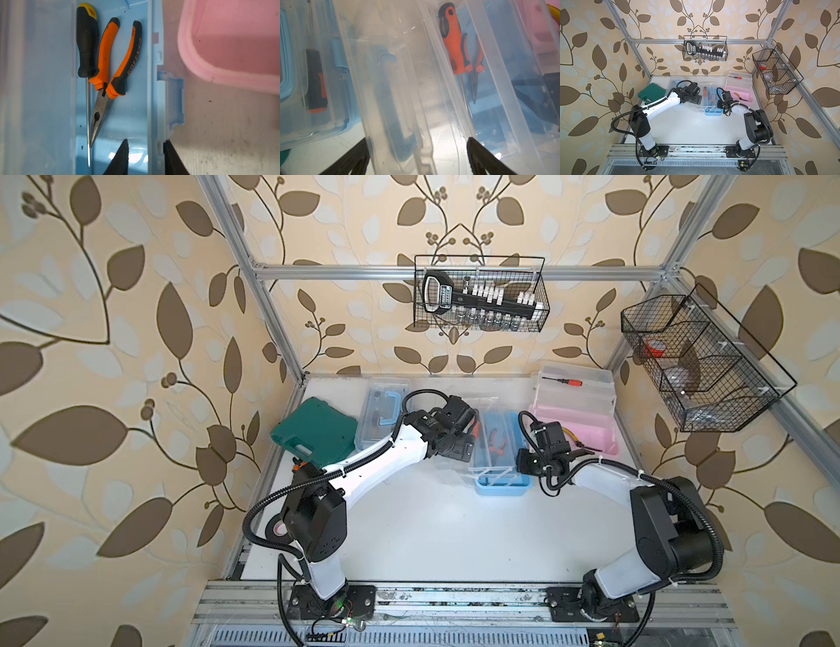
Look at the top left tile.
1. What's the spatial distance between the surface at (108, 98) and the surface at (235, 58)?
154 millimeters.
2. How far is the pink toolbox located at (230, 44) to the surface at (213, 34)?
21 millimeters.
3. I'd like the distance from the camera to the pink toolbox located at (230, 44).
108 millimeters.
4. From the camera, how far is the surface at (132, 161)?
134 millimeters.
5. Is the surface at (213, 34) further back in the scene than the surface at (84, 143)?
No.
